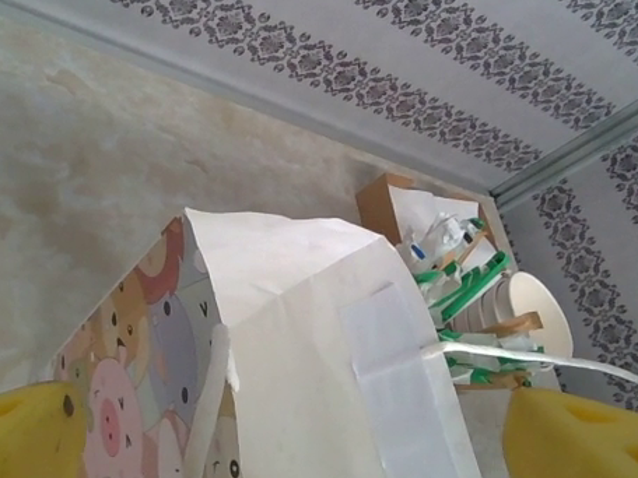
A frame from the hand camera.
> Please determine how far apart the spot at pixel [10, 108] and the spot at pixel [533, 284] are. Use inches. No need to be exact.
about 20 in
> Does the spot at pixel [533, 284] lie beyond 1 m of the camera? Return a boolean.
false
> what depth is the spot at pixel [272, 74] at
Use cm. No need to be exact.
about 71 cm
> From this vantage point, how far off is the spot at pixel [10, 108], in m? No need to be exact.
about 0.48 m
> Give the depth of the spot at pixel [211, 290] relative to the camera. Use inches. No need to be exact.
about 8 in
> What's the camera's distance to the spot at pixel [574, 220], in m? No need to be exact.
about 0.95 m
